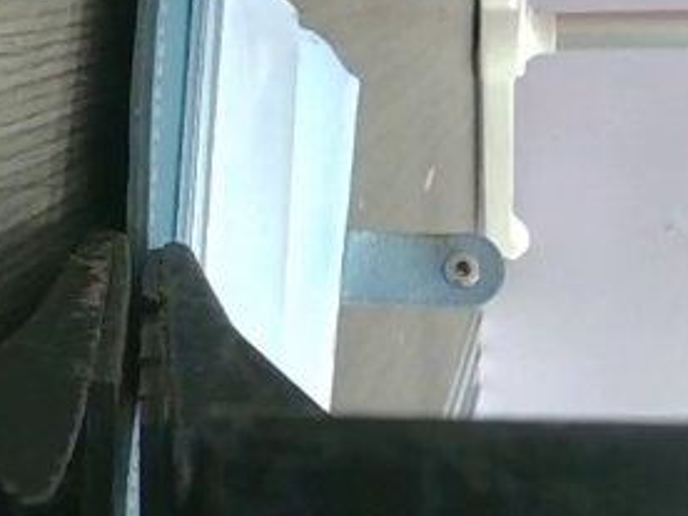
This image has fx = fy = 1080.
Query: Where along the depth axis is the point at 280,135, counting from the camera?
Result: 0.21 m
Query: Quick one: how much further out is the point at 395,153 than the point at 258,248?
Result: 0.22 m
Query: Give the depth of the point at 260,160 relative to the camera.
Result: 0.20 m
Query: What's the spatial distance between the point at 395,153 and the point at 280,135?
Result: 0.22 m
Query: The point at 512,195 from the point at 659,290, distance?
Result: 0.12 m
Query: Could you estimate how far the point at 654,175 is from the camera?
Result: 0.81 m
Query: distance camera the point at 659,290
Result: 0.83 m
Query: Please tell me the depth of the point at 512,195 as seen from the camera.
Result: 0.84 m
